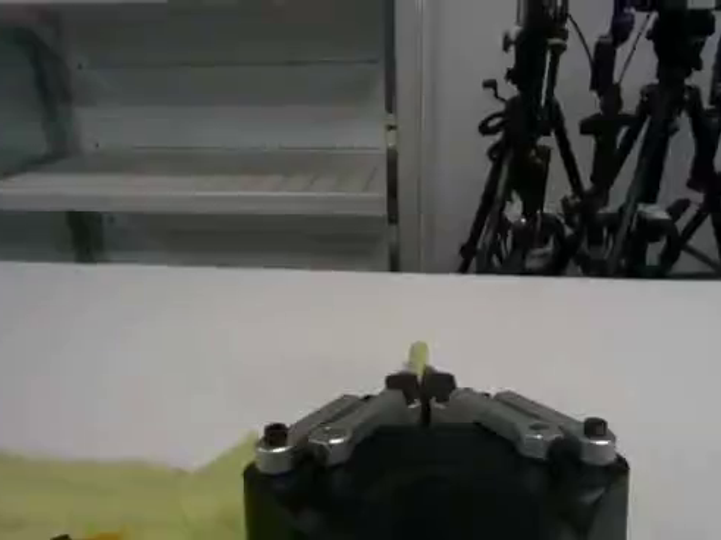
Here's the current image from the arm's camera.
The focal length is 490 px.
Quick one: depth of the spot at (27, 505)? approx. 246 millimeters
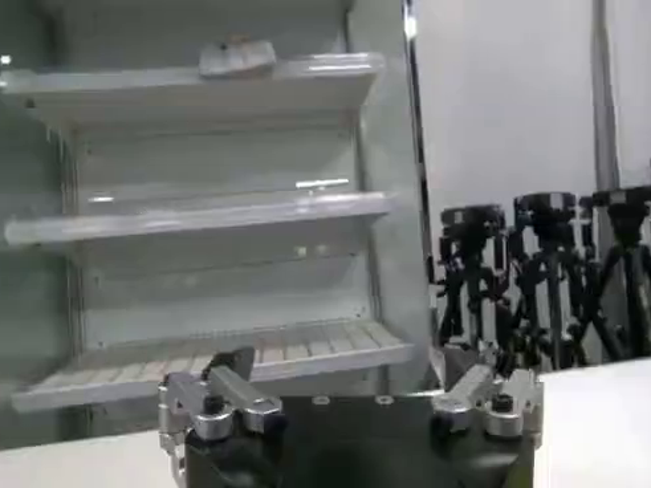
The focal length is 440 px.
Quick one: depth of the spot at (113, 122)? approx. 1296 millimeters
